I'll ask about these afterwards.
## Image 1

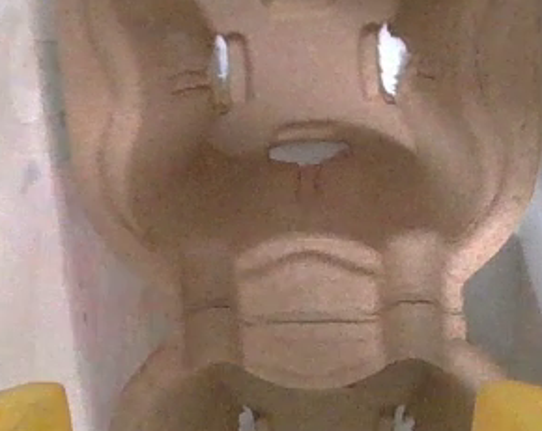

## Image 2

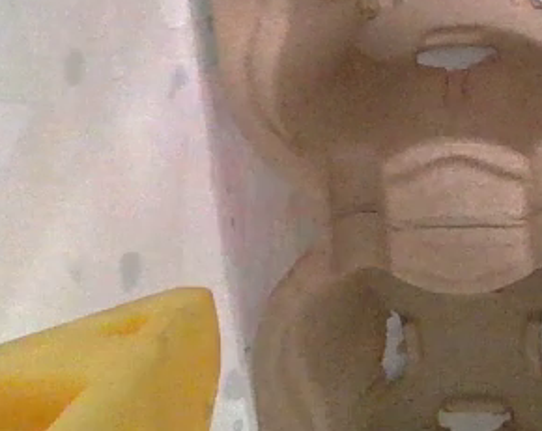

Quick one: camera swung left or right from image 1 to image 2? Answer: left
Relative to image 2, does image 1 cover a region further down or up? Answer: up
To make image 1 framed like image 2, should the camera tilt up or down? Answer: down
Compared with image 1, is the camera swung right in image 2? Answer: no
